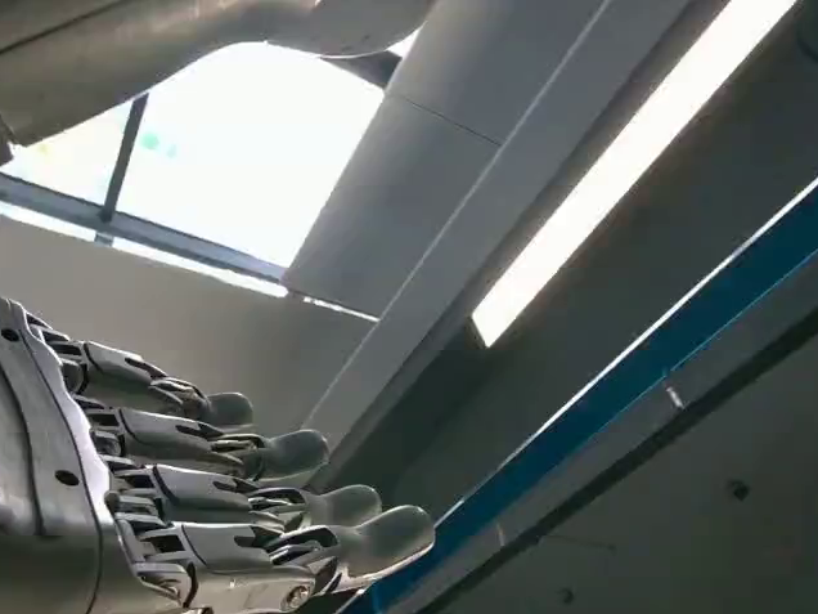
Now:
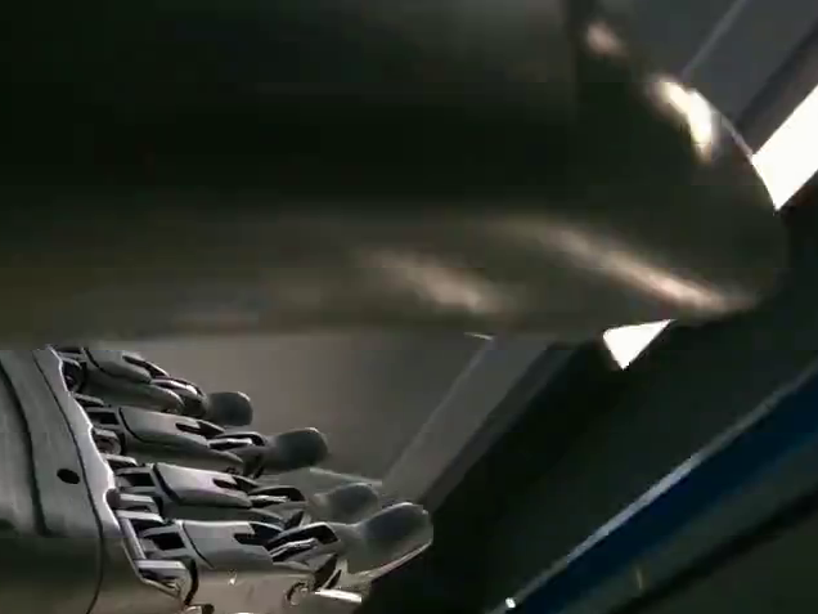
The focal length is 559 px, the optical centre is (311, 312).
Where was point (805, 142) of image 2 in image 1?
[626, 150]
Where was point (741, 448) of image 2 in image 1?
[575, 414]
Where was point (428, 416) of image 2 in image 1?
[317, 400]
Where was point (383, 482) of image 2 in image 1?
hidden
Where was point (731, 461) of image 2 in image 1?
[567, 426]
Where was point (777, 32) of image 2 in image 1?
[610, 54]
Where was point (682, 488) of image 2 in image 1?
[530, 452]
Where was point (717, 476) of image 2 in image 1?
[557, 440]
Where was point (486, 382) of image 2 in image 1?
[370, 367]
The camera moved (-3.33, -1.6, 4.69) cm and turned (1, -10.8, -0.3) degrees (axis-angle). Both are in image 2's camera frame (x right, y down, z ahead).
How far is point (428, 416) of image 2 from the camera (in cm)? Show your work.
Match in image 1: (317, 400)
Lens distortion: small
Without the rotation = (317, 400) rotated by (-1, 10.8, 0.3) degrees = (424, 412)
Shift in x = 424 - 428 = -4 px, too small to triangulate
Depth ~ 428.7 cm
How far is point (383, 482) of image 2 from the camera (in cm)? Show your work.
Match in image 1: hidden, so can't triangulate
Depth ~ 487.1 cm
